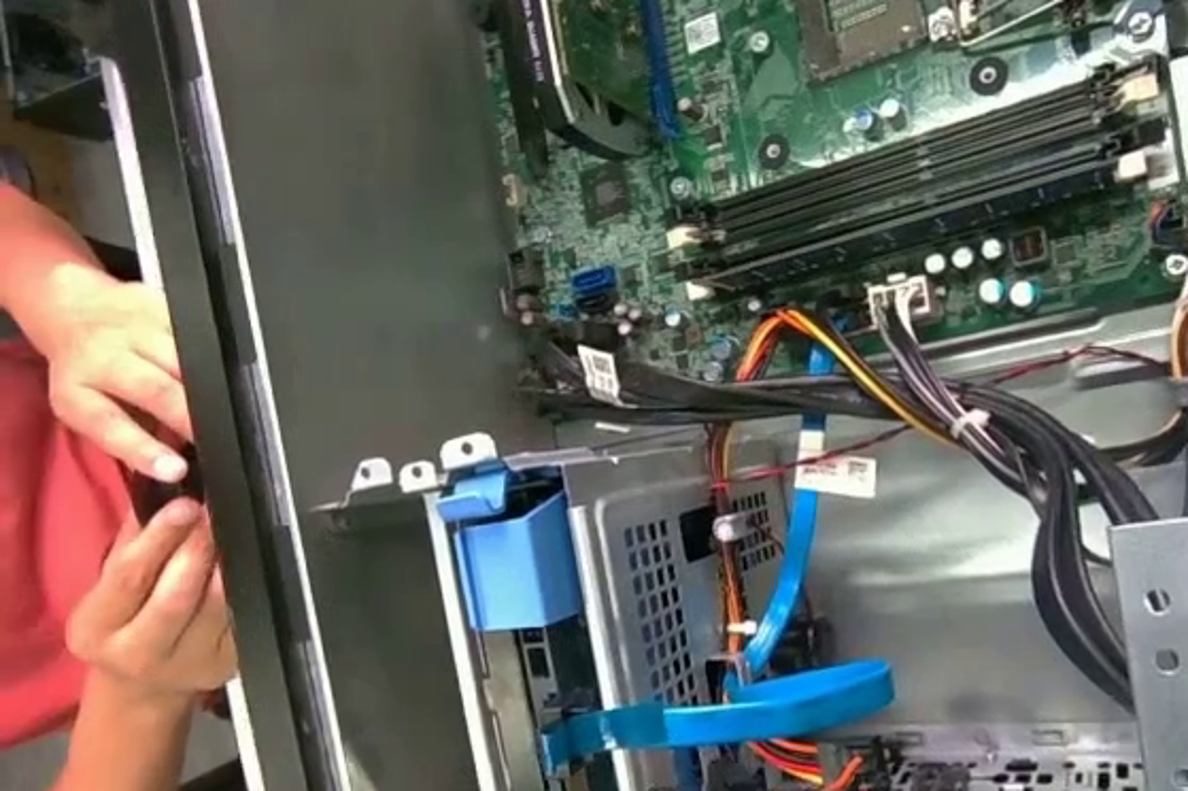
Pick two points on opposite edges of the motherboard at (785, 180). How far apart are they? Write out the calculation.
Real size ≈ 25.1 cm
Edges: (504, 180), (1180, 180)
Size in pixels = 1180 - 504 = 676 px
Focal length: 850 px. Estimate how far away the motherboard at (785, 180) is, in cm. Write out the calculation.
Distance from the camera = focal length * real size / size in pixels = 850 * 25.1 / 676 = 31.6 cm
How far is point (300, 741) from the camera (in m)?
0.227
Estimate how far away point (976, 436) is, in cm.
22.9
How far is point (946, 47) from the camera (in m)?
0.275
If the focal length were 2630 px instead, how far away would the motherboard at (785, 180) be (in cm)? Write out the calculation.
Distance from the camera = focal length * real size / size in pixels = 2630 * 25.1 / 676 = 97.7 cm
